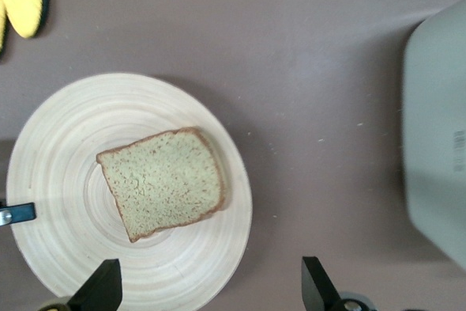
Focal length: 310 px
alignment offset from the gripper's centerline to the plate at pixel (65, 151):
18.8 cm left, 3.6 cm up
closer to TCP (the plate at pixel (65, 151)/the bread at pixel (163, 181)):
the bread
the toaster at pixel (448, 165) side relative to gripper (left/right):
right
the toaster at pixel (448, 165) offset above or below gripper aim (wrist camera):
3.9 cm up
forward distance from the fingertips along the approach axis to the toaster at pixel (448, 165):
8.1 cm
